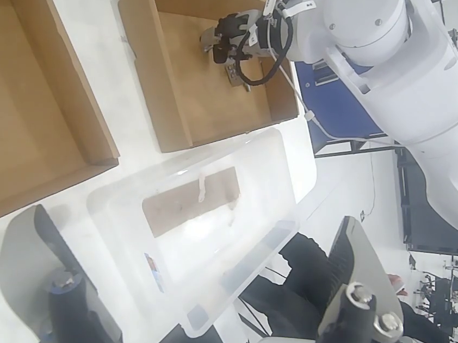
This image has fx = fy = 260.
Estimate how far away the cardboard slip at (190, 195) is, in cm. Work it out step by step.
True size ≈ 6.0 cm
Edge pixels: (186, 183), (199, 216)
Size in the image = sqrt((199 - 186)^2 + (216 - 183)^2) = 35 px
Distance = focal length * true size / size in the image = 260 * 6.0 / 35 = 44.6 cm
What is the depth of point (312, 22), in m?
0.28
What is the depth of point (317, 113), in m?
1.30
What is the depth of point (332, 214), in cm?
261.4
